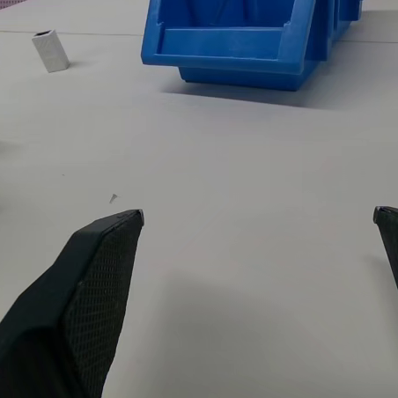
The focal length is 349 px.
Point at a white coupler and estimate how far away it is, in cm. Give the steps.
Pixel: (51, 49)
Edges: (40, 57), (61, 46)
Apparent size = √((61 − 40)² + (57 − 46)²) = 24 px
Actual size ≈ 2.3 cm
Distance = focal length × actual size / apparent size = 349 × 2.3 / 24 = 33.4 cm
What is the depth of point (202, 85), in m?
0.26
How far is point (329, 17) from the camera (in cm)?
21.2
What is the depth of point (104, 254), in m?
0.07
